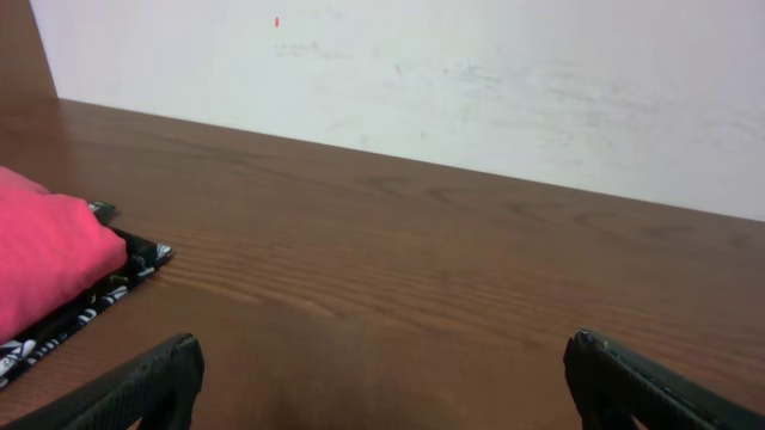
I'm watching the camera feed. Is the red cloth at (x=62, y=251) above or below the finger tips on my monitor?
The red cloth at (x=62, y=251) appears above the finger tips in the photo.
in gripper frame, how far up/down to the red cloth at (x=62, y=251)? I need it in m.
You'd move 0.056 meters down.
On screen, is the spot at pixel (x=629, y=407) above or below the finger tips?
The spot at pixel (x=629, y=407) appears below the finger tips in the camera image.
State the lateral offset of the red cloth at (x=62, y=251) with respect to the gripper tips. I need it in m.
Something like 0.204 meters to the left.
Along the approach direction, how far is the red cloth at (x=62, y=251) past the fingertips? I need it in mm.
About 138 millimeters.
